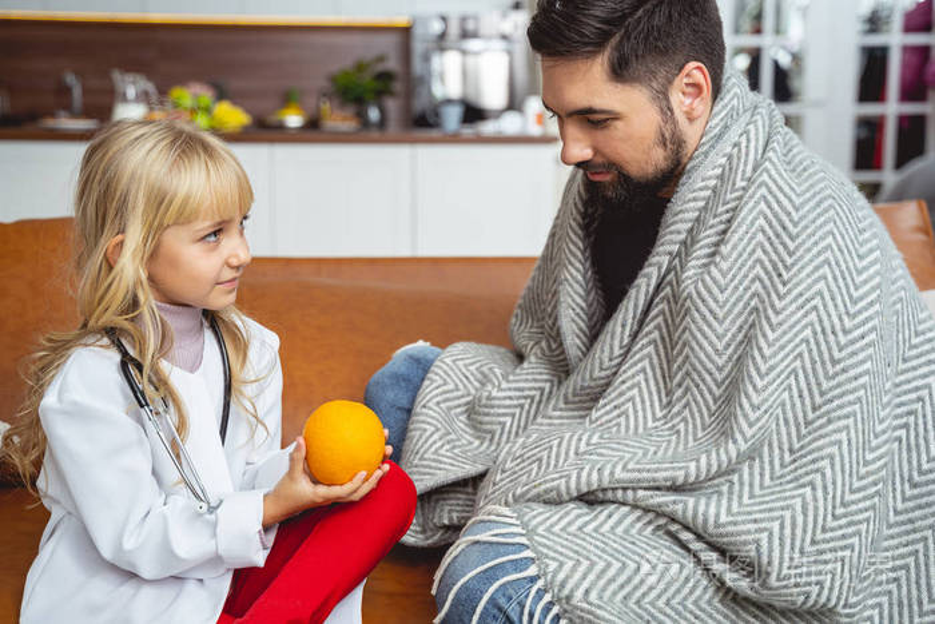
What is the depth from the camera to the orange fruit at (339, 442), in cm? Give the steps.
Opposite edges: (341, 399), (341, 485)
Physical size across the view ~ 9.8 cm
Size in the image = 485 - 399 = 86 px
Focal length ~ 930 px
Distance from the camera = focal length * physical size / size in the image = 930 * 9.8 / 86 = 106.0 cm
